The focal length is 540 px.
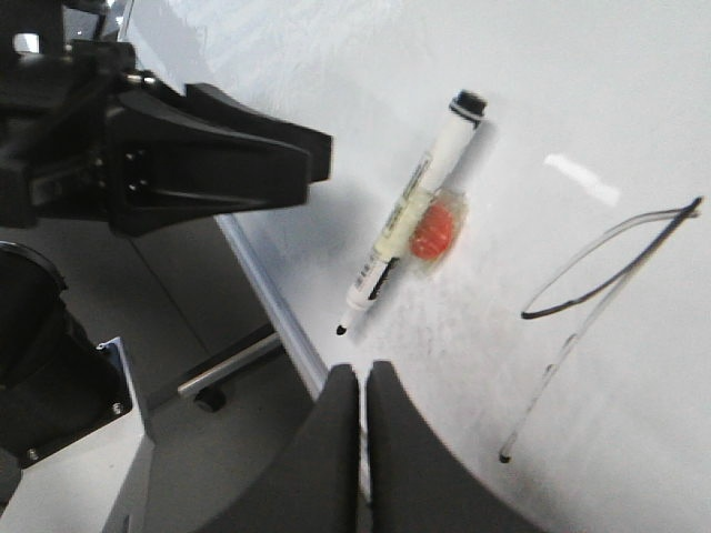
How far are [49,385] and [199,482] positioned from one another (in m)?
1.083

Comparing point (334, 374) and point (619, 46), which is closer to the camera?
point (334, 374)

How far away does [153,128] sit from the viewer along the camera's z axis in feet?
0.684

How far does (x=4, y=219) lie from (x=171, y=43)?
484 millimetres

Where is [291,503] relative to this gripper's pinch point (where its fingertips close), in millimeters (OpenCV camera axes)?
(-9, -2, -51)

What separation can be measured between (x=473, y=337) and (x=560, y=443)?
0.057 meters

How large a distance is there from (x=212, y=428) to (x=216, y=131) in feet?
4.530

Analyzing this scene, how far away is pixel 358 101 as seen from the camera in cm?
32.9

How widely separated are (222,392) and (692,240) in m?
1.462

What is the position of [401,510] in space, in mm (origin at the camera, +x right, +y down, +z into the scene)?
(5, 30, 64)

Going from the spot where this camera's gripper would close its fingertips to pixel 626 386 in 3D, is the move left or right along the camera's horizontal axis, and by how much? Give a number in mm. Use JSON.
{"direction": "right", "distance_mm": 94}

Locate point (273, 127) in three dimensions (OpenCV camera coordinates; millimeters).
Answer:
(-37, -56, 237)

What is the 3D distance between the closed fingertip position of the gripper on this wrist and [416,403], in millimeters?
165

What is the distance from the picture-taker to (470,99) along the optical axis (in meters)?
0.228

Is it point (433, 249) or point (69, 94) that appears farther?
point (433, 249)

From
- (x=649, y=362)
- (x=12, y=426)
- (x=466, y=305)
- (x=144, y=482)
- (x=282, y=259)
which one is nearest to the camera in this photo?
(x=649, y=362)

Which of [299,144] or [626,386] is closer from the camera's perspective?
[626,386]

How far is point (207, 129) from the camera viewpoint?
0.214 metres

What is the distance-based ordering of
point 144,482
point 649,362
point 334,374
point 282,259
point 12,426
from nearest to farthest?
point 334,374 → point 649,362 → point 282,259 → point 12,426 → point 144,482

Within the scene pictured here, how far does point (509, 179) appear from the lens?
0.784ft

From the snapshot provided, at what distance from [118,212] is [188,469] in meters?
1.355

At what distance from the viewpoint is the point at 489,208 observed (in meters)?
0.247

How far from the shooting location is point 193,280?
4.151ft

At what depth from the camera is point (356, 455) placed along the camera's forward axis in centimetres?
8.7

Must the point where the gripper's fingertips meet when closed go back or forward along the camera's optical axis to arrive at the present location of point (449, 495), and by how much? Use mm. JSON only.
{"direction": "back", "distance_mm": 51}

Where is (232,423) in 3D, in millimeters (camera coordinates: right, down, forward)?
(-336, 446, 1444)

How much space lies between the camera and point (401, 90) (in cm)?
29.8
